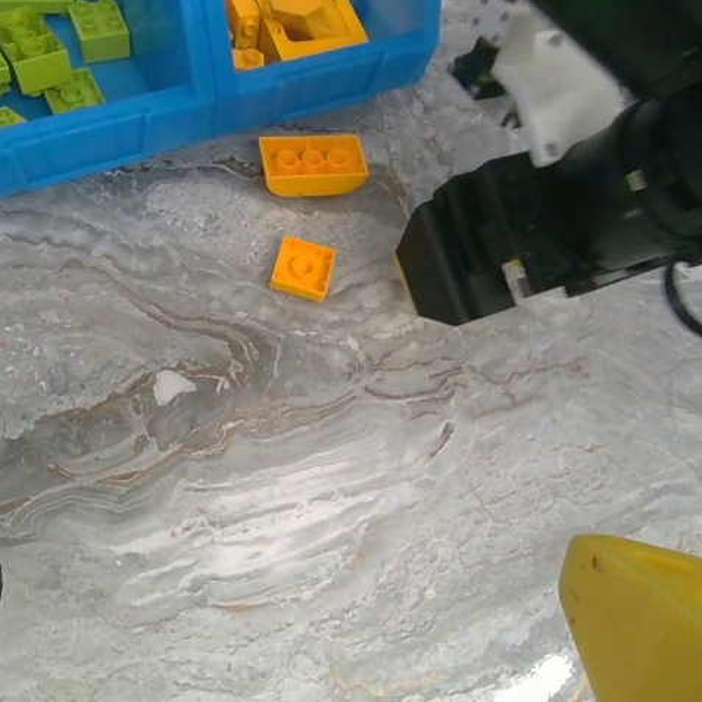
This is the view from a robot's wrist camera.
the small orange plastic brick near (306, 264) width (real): 3.1 cm
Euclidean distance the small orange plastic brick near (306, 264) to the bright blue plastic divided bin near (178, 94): 11.5 cm
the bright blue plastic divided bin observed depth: 31.0 cm
